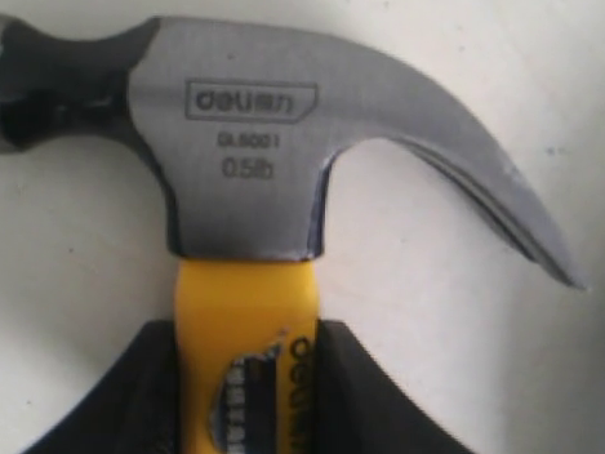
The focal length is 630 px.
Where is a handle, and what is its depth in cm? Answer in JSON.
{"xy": [247, 316], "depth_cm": 9.4}
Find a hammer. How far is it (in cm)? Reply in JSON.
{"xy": [247, 391], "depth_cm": 9.7}
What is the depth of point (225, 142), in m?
0.090
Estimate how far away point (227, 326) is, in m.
0.094
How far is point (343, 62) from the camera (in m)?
0.092
